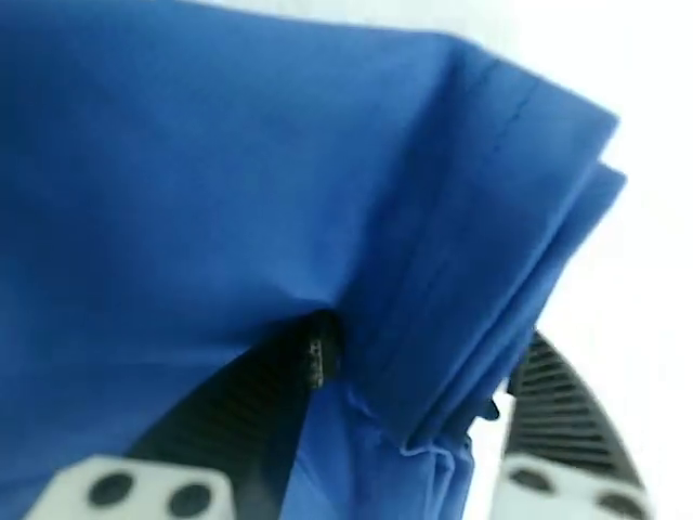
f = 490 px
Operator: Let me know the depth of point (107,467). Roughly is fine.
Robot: It's roughly 3 in from the lens.
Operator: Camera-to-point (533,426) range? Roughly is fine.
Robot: The camera is 4 in from point (533,426).
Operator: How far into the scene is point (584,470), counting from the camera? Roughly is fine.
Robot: The depth is 3 in.
